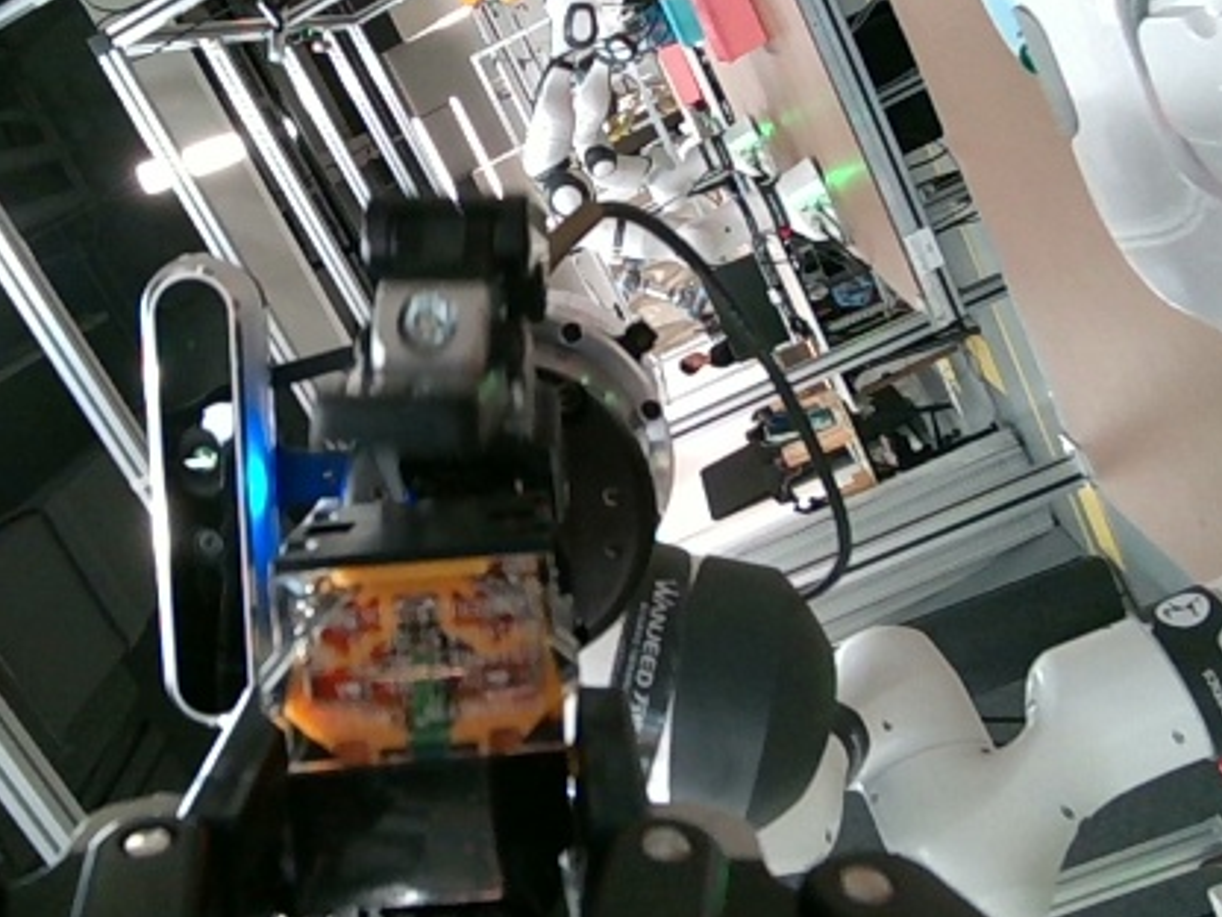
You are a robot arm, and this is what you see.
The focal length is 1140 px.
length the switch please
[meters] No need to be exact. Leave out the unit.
0.03

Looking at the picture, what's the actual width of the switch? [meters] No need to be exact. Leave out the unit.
0.02

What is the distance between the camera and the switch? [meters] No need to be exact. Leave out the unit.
0.14

